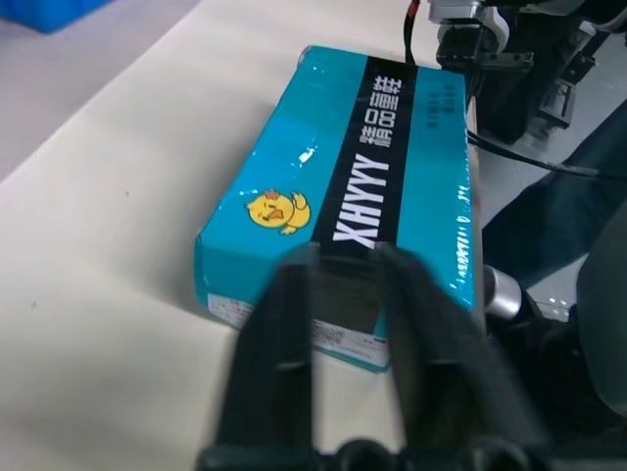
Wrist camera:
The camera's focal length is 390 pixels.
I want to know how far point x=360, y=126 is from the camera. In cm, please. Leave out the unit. 25
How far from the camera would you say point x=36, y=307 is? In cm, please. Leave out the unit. 21
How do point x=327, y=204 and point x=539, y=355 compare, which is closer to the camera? point x=327, y=204
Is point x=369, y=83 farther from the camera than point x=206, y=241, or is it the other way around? point x=369, y=83
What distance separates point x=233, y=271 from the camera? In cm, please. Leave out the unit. 19
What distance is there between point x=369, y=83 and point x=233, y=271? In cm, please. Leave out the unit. 18
